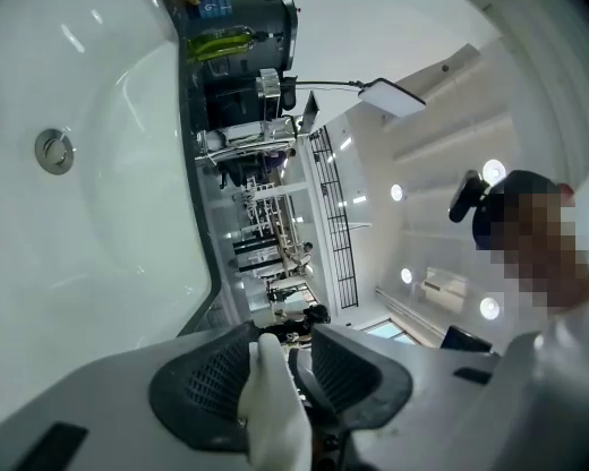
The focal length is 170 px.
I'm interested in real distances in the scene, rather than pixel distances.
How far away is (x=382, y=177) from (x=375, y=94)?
17.543 ft

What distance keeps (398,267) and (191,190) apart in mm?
6921

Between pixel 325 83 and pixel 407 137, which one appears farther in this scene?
pixel 407 137

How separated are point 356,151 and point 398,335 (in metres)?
6.178

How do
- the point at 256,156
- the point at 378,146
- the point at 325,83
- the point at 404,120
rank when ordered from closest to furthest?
the point at 325,83, the point at 256,156, the point at 404,120, the point at 378,146

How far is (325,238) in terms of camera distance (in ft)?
17.826

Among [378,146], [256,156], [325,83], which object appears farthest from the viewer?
[378,146]

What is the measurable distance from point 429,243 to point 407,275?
123.6cm

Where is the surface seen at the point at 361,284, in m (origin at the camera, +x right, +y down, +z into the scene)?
(2.541, 1.827, 6.134)

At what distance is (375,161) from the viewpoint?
17.774 ft

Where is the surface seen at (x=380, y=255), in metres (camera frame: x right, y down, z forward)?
(3.181, 0.721, 6.079)

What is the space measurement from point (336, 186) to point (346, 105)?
119.12 inches

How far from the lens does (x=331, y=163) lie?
5.534m

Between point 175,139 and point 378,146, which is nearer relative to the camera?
point 175,139

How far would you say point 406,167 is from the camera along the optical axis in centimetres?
499.8

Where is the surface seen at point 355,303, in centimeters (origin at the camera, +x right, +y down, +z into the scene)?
(232.0, 257.0, 610.2)

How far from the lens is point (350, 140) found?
5.383m

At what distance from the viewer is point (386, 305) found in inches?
222.69

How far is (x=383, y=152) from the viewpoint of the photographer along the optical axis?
528.5cm

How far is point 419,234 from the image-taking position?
16.112ft

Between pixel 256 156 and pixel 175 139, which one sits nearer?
pixel 175 139

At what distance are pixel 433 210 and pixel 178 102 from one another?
6.055 metres

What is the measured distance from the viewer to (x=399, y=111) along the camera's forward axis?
101.0 centimetres
